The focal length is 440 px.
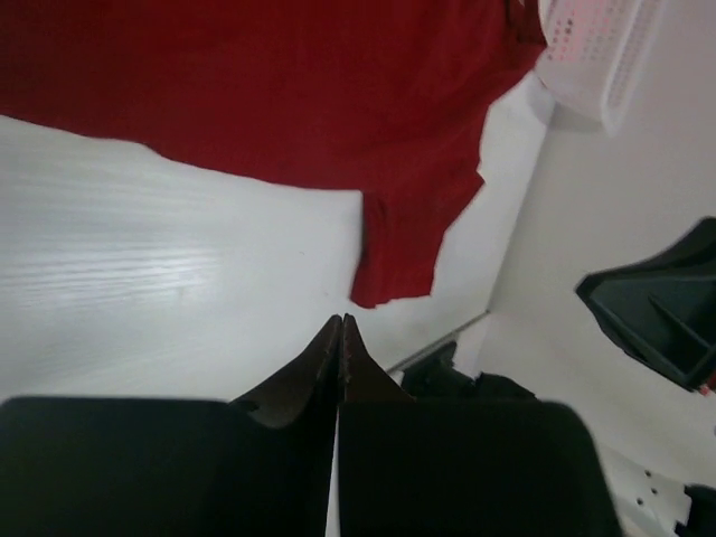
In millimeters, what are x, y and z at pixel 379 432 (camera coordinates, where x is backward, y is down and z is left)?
(-33, 12, -2)

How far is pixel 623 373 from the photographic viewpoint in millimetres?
773

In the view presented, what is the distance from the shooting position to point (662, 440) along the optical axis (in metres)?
0.754

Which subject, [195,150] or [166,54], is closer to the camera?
[166,54]

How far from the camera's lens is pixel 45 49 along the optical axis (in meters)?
0.148

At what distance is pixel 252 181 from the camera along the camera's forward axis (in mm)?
254

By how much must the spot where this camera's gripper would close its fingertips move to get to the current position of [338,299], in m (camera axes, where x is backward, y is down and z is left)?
(-0.229, 0.006, 0.011)

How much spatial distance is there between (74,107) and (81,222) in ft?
0.153

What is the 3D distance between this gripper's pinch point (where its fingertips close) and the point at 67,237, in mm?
123

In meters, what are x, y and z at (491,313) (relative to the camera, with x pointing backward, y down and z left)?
(-0.886, 0.083, -0.269)

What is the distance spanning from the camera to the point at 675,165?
69.7 cm

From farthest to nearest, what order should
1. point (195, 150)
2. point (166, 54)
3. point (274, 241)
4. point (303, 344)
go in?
point (303, 344)
point (274, 241)
point (195, 150)
point (166, 54)

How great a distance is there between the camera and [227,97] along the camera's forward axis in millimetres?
211

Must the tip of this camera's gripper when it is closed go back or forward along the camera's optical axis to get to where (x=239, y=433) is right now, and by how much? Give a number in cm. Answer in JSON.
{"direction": "back", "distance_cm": 10.7}

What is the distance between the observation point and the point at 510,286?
857 mm

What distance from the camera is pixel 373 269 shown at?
15.42 inches

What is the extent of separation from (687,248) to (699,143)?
56.3 cm

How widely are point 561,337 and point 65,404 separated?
0.893m

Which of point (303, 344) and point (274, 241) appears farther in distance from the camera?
point (303, 344)

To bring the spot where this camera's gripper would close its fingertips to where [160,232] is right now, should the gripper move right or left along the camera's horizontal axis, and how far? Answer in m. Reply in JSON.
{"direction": "left", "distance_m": 0.091}

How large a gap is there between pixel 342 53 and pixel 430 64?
0.382 feet

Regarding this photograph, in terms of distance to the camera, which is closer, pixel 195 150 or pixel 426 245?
pixel 195 150

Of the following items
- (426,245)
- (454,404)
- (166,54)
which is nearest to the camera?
(454,404)

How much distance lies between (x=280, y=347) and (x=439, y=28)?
0.281 meters

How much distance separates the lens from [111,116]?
0.173 metres

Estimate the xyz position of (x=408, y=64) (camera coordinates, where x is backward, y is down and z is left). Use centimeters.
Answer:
(-33.0, -15.7, -3.8)

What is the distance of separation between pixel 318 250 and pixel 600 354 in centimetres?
67.7
